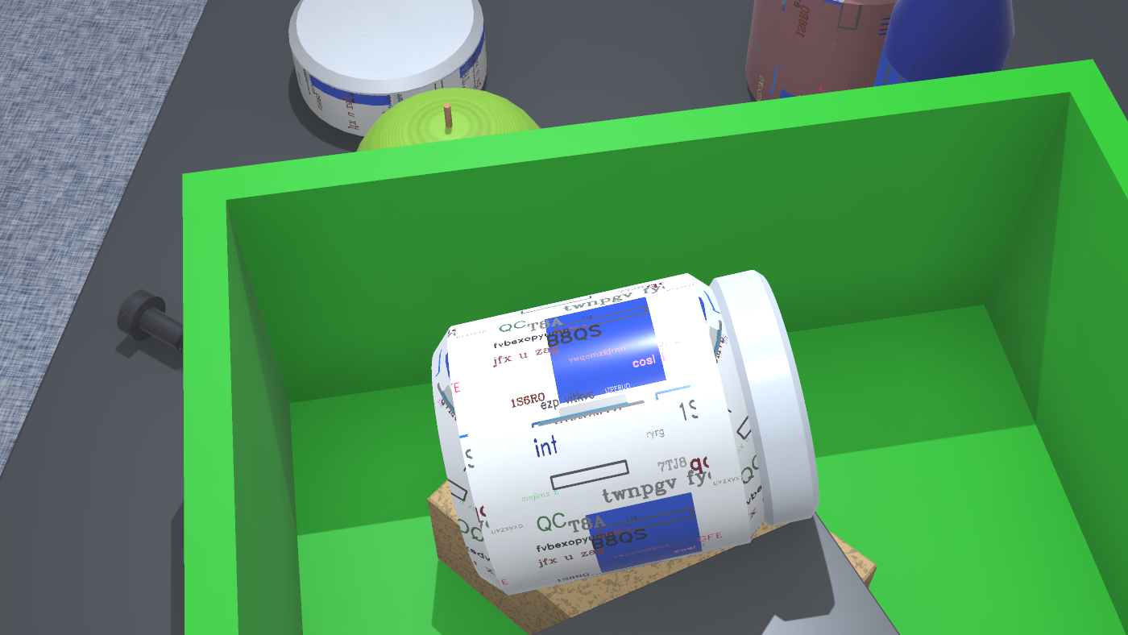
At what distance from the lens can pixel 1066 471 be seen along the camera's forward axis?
0.49 metres

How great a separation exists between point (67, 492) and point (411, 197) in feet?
0.59

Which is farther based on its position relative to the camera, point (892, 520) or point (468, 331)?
point (892, 520)

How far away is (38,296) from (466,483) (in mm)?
1299

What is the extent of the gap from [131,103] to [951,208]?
55.07 inches

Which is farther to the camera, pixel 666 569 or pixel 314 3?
pixel 314 3

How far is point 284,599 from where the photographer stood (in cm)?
43.3

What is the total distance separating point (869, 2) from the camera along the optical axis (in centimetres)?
53.5

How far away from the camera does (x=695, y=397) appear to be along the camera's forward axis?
0.35 meters

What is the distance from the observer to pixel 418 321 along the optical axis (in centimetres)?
49.2

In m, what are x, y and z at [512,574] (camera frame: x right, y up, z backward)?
(-0.014, -0.068, -0.365)

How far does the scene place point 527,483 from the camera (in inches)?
13.82

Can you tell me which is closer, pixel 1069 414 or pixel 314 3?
pixel 1069 414

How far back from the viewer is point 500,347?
36.5 centimetres

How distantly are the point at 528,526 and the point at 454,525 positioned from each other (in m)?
0.09

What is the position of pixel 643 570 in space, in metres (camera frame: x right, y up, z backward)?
(0.025, -0.079, -0.430)

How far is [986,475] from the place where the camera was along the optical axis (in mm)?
500
